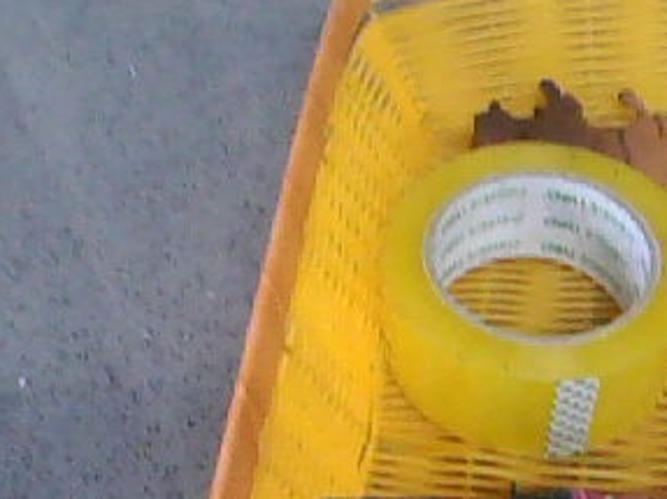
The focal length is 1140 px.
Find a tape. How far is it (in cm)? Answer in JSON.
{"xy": [533, 395], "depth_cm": 37.4}
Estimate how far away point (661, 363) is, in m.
0.381
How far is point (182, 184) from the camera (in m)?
0.515
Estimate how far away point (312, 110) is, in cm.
44.0
